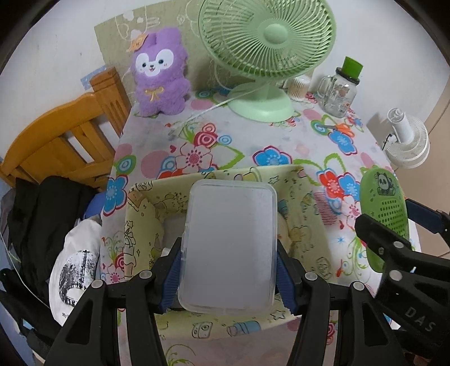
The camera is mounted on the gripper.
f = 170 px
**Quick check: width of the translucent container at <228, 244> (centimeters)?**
5.6

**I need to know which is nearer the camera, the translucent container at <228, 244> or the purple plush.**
translucent container

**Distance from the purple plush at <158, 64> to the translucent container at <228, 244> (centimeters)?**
37.9

